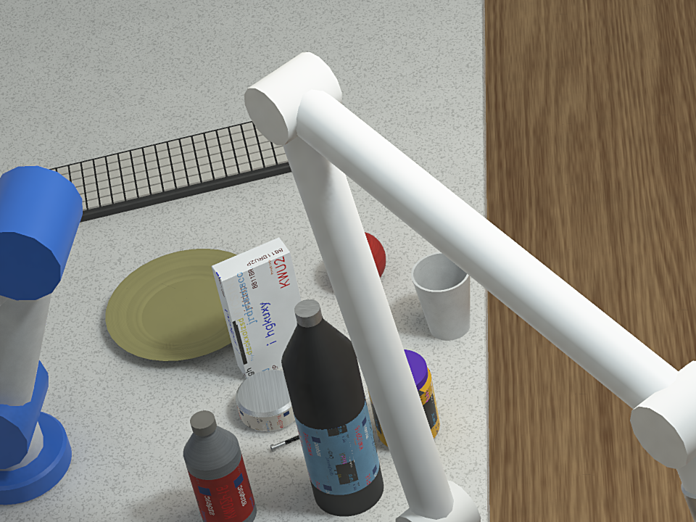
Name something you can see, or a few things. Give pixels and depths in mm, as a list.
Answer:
- bottle (331,415): 2499 mm

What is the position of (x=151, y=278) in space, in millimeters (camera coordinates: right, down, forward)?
(-275, 25, 2989)

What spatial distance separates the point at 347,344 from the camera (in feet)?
8.150

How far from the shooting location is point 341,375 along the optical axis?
8.097 feet

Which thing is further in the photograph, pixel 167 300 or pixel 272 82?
pixel 167 300

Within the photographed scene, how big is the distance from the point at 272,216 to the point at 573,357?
3.888 feet

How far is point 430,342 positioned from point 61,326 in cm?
52.5

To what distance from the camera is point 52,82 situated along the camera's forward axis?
340.3 cm

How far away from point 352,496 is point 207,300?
1.536 feet

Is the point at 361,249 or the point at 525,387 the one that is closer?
the point at 361,249

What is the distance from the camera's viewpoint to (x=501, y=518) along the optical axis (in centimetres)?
346.5

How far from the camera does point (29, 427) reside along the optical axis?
8.716 ft

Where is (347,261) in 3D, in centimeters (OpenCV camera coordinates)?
(0.0, 0.0, 221.0)

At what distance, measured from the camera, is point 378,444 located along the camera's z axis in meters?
2.699

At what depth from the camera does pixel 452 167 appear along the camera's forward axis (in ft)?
10.125

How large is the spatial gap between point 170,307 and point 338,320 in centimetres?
24.3

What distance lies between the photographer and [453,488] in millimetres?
2426

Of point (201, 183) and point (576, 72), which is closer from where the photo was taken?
point (201, 183)
